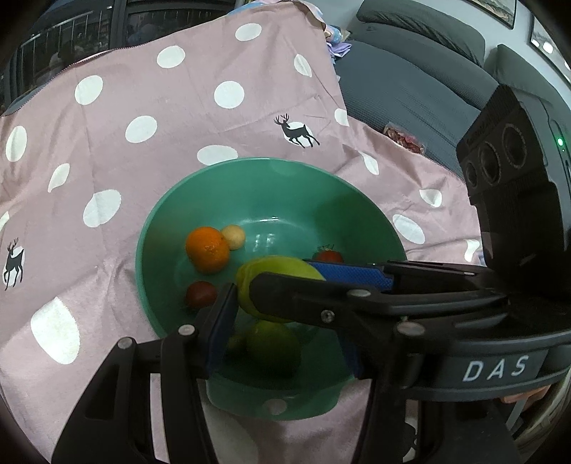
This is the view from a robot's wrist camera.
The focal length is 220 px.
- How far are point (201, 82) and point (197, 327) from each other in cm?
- 49.1 cm
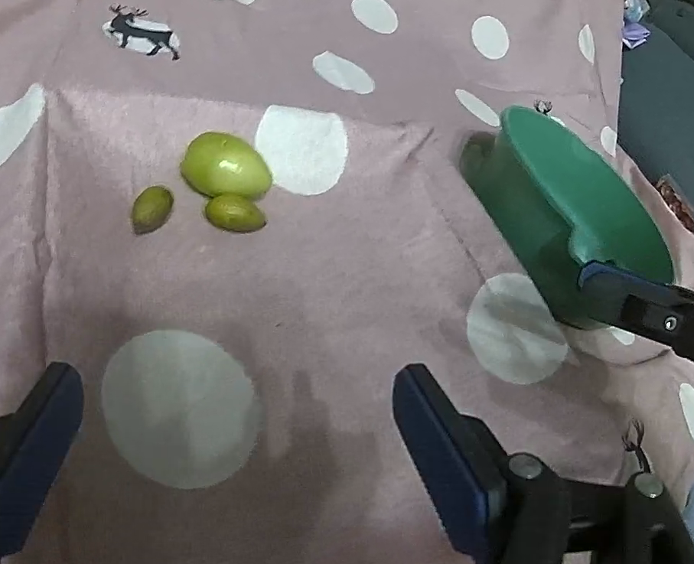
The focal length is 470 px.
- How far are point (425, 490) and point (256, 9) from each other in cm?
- 48.6 cm
